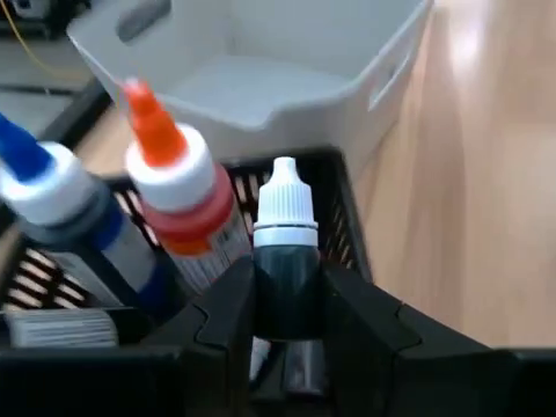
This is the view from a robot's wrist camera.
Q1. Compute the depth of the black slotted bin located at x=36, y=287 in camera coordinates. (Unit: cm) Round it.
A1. About 18 centimeters.

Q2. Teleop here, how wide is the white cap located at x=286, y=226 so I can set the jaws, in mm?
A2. About 15 millimeters.

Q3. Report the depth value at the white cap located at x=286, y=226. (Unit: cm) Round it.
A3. About 10 centimeters.

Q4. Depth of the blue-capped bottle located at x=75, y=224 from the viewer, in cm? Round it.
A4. About 13 centimeters.

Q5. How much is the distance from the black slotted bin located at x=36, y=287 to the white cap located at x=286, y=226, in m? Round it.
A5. About 0.14 meters.

